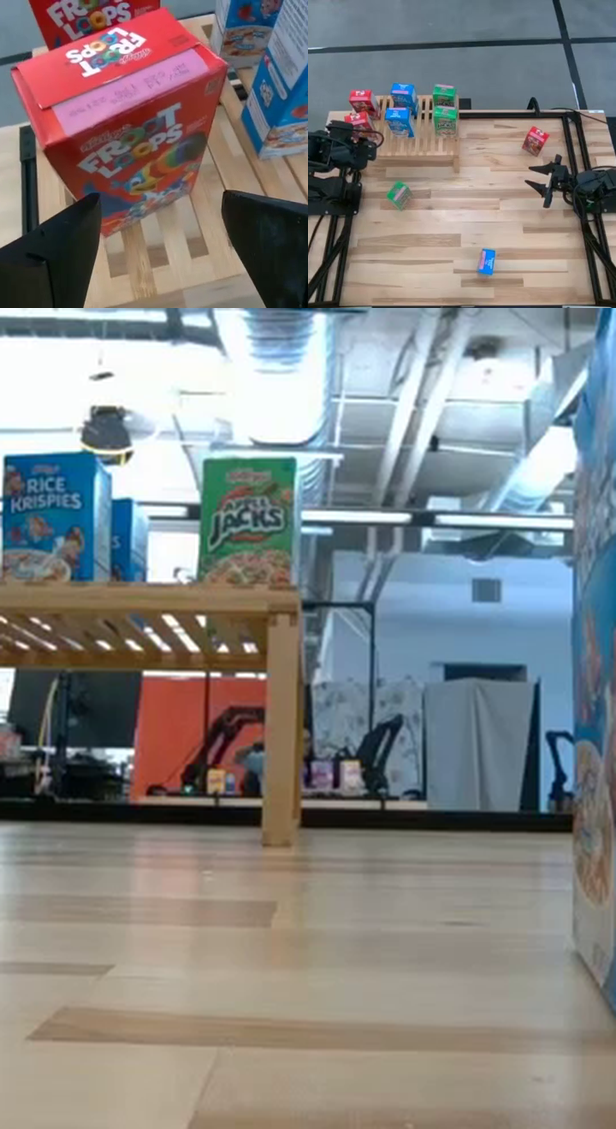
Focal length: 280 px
- Which way in the onboard image, up or down, gets the tool pointing at the red box near (124, 128)?
- up
- how much to nudge the hand left or right for the red box near (124, 128)
[centimetres]
- left by 1.4 centimeters
- Guess how far the red box near (124, 128) is from the lens. [centimetres]
- around 9.9 centimeters
